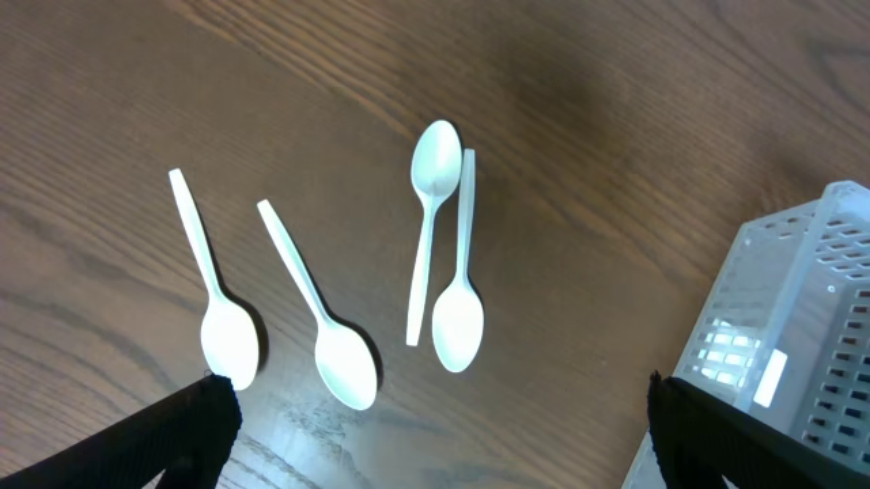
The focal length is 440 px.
L/R of the white perforated plastic basket at pixel (813, 304) w.r.t. gripper - Right
the white perforated plastic basket at pixel (813, 304) camera range - 0.354 m
distance from fingertips to the slim white plastic spoon at pixel (437, 163) - 0.255 m
